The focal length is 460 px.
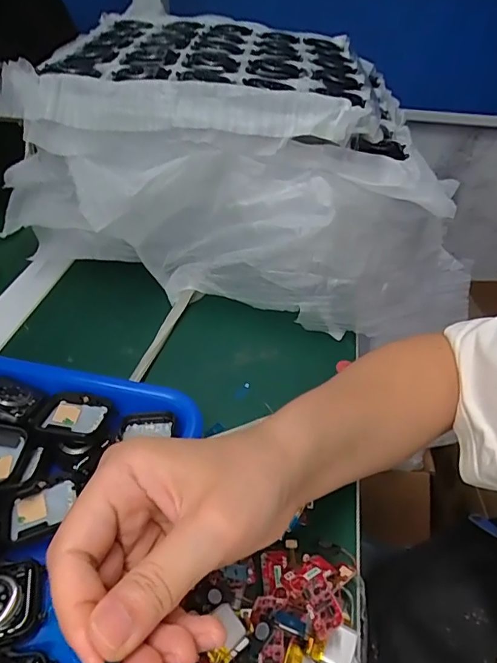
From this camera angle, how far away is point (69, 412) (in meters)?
0.299

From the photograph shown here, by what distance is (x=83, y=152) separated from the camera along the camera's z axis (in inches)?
14.24

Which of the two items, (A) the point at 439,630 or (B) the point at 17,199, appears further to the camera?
(B) the point at 17,199

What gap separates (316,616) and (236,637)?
0.132 ft

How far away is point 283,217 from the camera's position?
369 millimetres

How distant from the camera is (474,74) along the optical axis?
2.423 ft

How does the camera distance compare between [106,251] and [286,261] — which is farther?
[106,251]

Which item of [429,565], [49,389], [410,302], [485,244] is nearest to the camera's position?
[49,389]

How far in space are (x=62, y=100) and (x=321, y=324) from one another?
27.1 centimetres

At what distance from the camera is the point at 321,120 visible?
13.56 inches

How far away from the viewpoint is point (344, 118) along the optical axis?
326 mm

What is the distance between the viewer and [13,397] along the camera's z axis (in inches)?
11.53

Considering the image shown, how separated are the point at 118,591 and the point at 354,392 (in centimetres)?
17.4

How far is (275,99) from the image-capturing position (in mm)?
343

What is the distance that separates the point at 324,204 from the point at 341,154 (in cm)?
4.2

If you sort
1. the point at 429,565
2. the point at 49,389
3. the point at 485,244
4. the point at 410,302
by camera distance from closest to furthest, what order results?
1. the point at 49,389
2. the point at 429,565
3. the point at 410,302
4. the point at 485,244

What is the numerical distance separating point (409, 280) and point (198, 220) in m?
0.196

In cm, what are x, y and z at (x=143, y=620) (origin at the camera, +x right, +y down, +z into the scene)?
(-3.5, 9.7, 15.4)

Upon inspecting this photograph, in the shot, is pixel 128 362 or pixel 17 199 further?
pixel 17 199

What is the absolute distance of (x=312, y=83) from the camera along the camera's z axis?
375mm

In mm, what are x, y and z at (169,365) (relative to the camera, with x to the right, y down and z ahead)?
(-66, 28, 380)

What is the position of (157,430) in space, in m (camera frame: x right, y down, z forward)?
(-0.058, 0.062, 0.290)
